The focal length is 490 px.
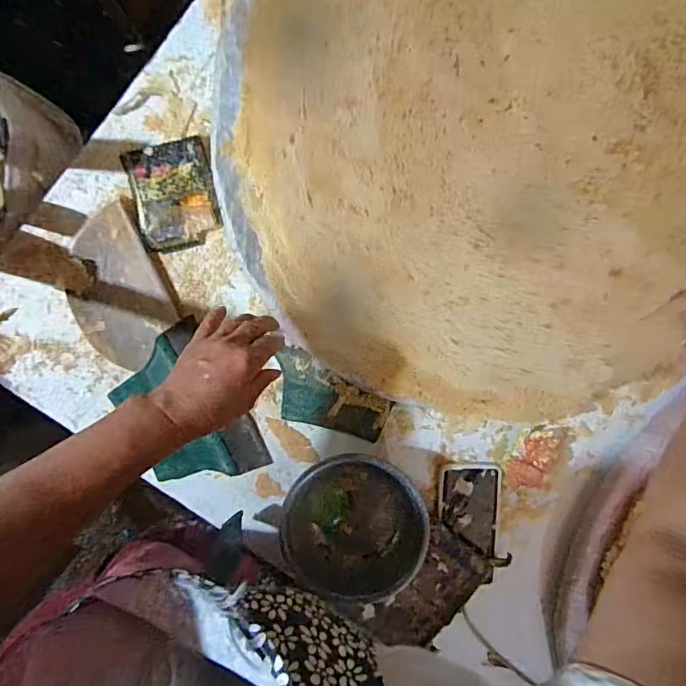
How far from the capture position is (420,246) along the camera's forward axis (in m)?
0.563

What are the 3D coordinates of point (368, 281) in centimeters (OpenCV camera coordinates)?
(3.0, -7.0, 56.6)

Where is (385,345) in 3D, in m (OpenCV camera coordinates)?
(0.051, 0.003, 0.571)

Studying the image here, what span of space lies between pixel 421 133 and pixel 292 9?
0.183 meters

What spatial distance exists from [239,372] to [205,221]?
0.231m

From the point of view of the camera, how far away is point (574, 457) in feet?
2.057

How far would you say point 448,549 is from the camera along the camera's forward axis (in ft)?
2.003

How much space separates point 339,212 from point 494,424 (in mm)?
325

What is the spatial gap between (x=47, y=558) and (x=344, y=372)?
33.7 cm

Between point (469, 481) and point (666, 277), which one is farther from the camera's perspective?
point (469, 481)

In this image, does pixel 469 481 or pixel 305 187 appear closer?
pixel 305 187

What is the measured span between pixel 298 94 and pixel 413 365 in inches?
12.73

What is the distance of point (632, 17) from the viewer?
1.704 feet

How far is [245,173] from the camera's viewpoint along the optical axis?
0.558 meters

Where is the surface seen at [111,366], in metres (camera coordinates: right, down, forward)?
(-0.270, 0.029, 0.594)

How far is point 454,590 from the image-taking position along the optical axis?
2.019ft

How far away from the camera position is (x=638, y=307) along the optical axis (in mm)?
491

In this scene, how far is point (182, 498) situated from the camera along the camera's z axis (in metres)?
0.603

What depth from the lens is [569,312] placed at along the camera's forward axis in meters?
0.516

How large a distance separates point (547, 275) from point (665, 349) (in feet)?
0.479
